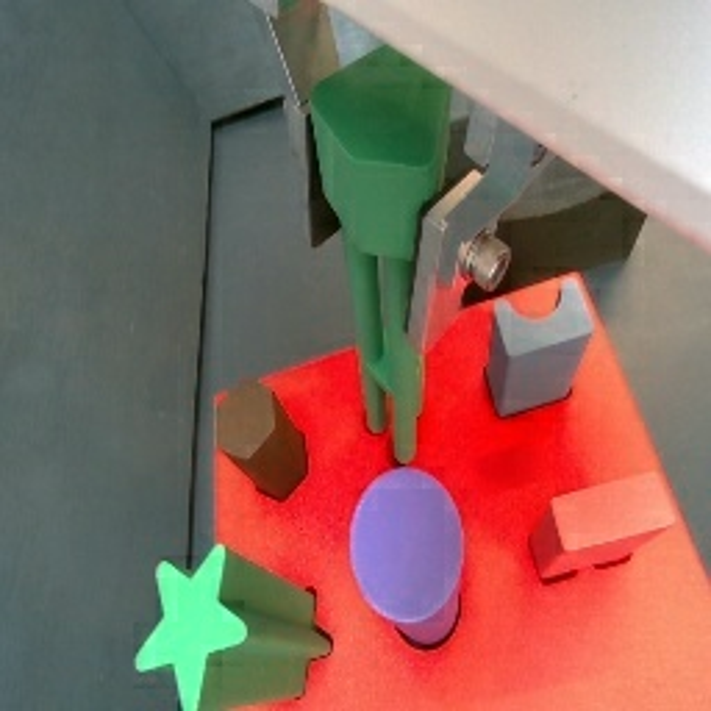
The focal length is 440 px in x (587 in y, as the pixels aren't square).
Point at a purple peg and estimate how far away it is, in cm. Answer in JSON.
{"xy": [409, 537], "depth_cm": 12.4}
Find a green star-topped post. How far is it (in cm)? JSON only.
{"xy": [201, 629], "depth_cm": 12.6}
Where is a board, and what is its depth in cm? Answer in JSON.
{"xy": [306, 404], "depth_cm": 26.0}
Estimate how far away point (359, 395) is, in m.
0.255
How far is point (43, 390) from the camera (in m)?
0.268
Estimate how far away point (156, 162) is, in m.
0.385
